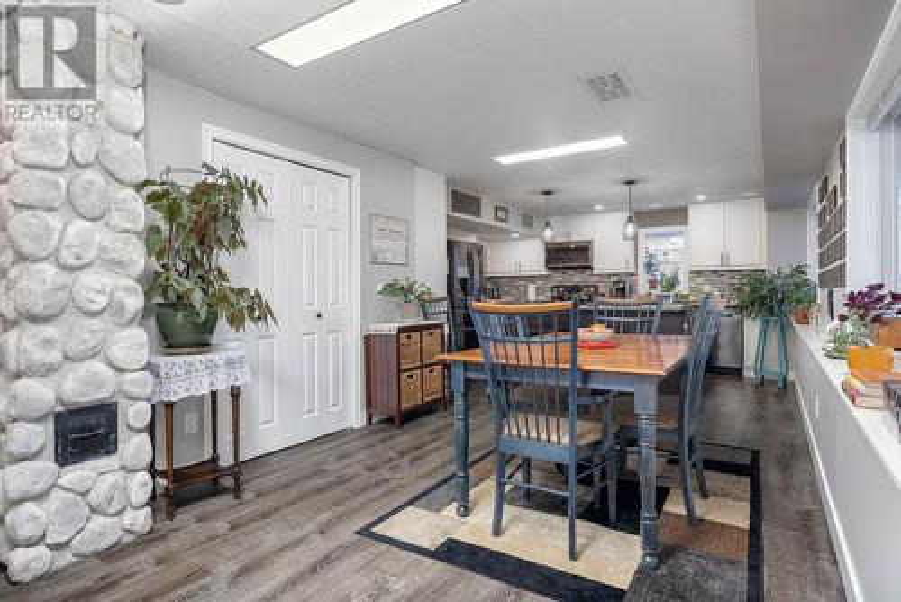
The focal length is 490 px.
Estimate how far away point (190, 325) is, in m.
2.543
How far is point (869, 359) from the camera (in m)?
1.843
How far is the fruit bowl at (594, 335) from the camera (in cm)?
275.0
